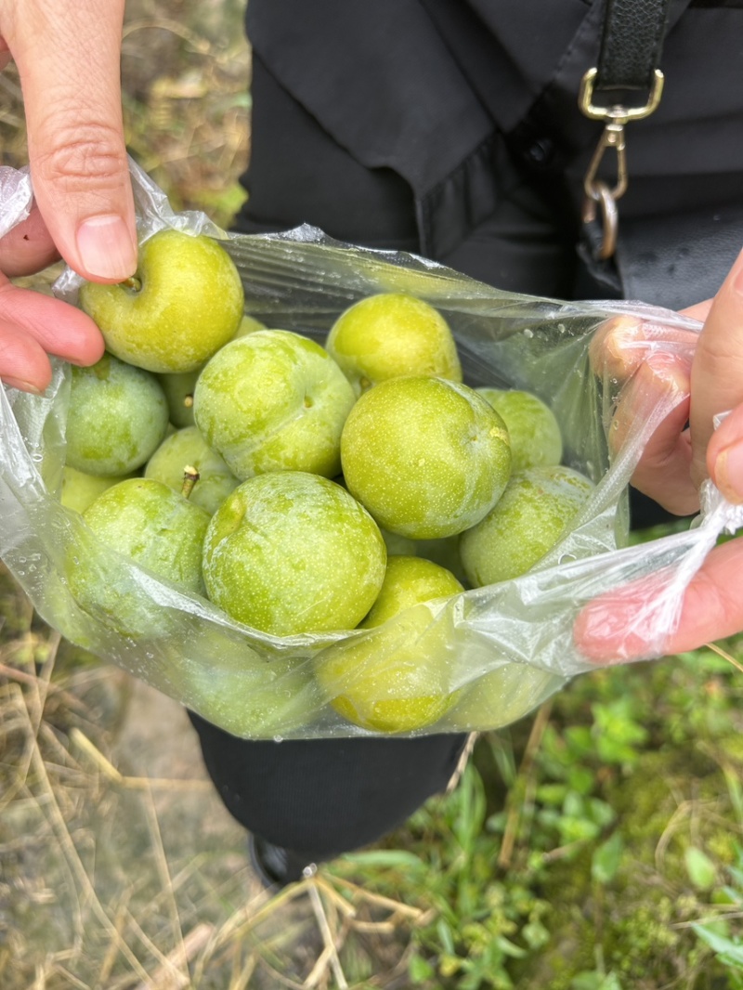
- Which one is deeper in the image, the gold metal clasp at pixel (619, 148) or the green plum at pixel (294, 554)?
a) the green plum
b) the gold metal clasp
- b)
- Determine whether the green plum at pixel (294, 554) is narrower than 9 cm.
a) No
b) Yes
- b)
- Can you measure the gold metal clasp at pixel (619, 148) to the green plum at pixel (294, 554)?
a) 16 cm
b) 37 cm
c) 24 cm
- a)
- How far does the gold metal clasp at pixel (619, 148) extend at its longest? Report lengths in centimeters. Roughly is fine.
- 5 cm
